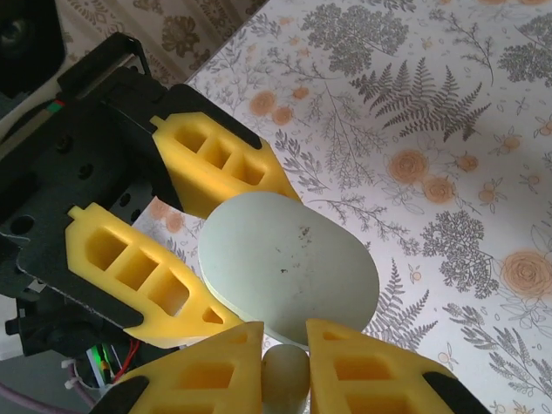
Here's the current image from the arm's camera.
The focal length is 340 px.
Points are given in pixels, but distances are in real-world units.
The distance from the point at <300, 349> to the point at <327, 354> is 19 millimeters.
Checking the point at <71, 104> against the point at <300, 349>, the one with less depth is the point at <300, 349>.
Measured point to point, the point at <71, 104> and the point at <30, 208> are 38 millimeters apart.
From the lens, the point at <333, 37> is about 461 millimeters away.
The photo places the point at <30, 208> at a depth of 101 millimeters.
Of the point at <494, 400> and the point at <327, 354>, the camera is farther from the point at <494, 400>.
The range from the camera to the point at <11, 322> is 295 millimeters.
A string stretched from the point at <333, 37> to the point at <494, 400> would measure 444 millimeters.
